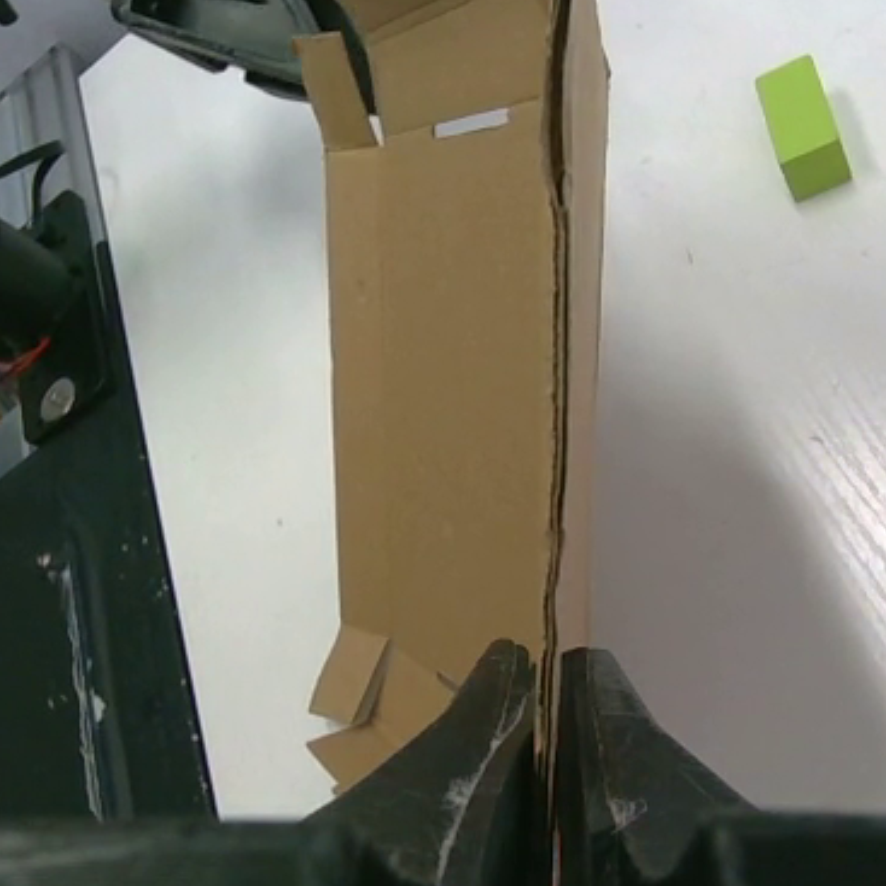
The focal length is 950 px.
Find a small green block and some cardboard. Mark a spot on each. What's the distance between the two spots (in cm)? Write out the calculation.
Small green block: pixel (800, 119), depth ≈ 37.7 cm
Cardboard: pixel (467, 203), depth ≈ 28.3 cm
Gap across the image ≈ 14.2 cm
Depth gap = 37.7 - 28.3 = 9.4 cm
Distance = √(gap across the image² + depth gap²) = √(14.2² + 9.4²) = 17.0 cm
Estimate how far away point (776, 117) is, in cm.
38.3
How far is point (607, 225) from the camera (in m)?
0.435
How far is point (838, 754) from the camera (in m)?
0.313
